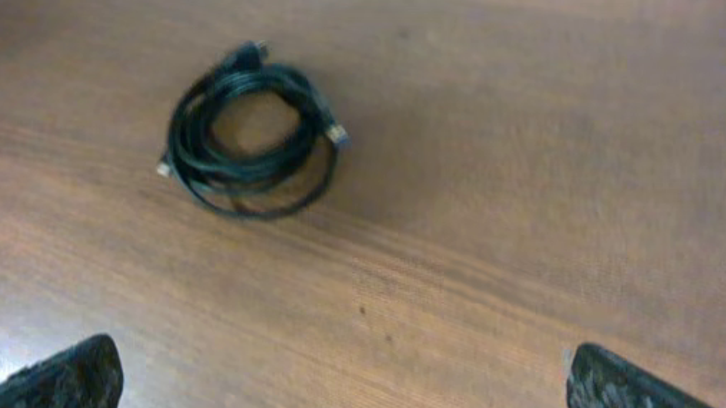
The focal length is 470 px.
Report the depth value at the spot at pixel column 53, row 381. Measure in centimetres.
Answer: about 7.3 centimetres
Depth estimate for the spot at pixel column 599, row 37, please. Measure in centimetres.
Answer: about 38.6 centimetres
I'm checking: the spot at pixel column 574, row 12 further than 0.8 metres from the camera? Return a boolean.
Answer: false
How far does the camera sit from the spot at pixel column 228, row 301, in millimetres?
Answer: about 340 millimetres
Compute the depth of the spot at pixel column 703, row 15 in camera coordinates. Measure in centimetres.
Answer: about 37.9 centimetres
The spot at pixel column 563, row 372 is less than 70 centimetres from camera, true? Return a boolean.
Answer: true
